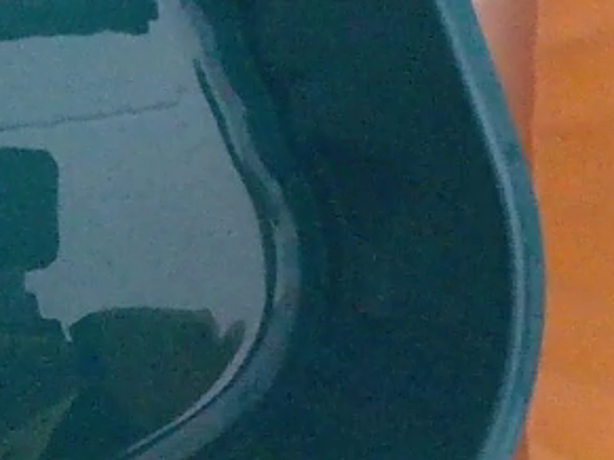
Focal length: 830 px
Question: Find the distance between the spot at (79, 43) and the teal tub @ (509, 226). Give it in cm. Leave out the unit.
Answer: 8.8

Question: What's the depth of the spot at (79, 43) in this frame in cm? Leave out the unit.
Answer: 15.5

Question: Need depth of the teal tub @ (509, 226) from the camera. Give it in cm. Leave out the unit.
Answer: 11.0

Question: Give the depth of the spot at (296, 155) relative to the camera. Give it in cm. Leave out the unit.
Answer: 16.3

